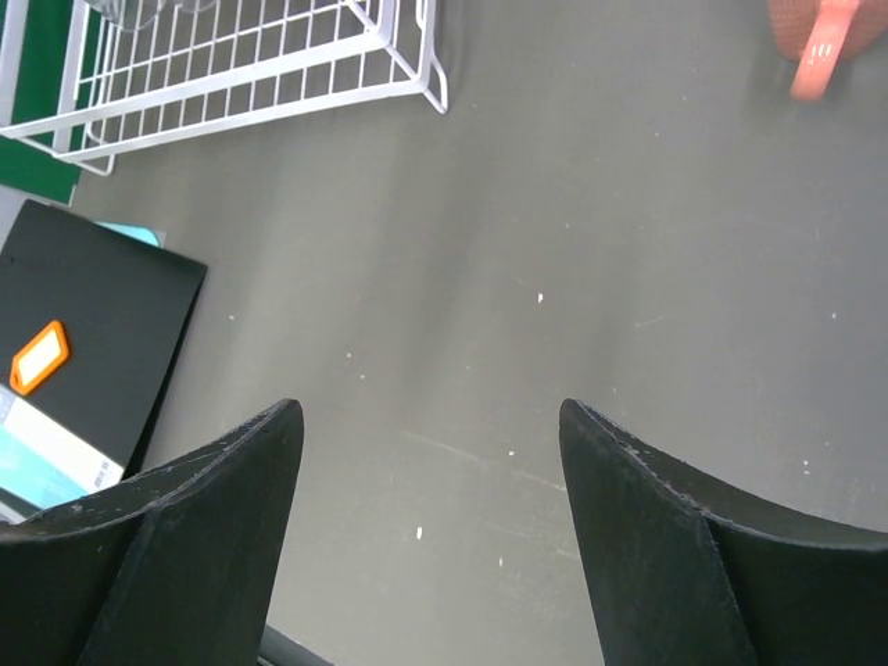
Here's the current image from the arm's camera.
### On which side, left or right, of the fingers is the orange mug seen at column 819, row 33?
Right

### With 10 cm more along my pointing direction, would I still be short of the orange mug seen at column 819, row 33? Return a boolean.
True

